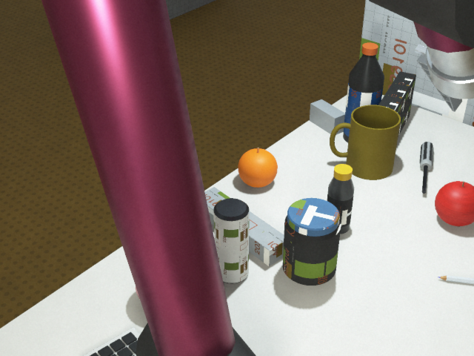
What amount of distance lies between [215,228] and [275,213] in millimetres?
220

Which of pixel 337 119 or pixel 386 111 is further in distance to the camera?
pixel 337 119

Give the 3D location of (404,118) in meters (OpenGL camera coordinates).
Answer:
(0.355, 0.126, -1.425)

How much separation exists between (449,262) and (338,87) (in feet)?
6.096

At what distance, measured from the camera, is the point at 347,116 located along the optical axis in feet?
4.475

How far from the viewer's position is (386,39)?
1.496m

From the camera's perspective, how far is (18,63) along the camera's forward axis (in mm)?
3086

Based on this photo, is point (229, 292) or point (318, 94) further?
point (318, 94)

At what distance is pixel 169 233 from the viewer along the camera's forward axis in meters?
0.564

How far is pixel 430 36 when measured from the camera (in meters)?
0.626

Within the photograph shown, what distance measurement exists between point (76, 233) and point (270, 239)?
1157mm

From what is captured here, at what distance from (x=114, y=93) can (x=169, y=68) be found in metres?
0.045

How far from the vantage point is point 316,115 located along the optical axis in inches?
56.57

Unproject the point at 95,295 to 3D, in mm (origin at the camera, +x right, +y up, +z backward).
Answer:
(-218, -181, -1039)

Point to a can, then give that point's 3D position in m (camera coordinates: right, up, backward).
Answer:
(232,239), at (-0.007, -0.091, -1.000)

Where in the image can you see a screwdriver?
(426, 162)

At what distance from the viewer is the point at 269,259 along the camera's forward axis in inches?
42.57

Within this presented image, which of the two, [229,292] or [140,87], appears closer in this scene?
[140,87]

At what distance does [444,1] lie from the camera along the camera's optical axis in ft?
1.762
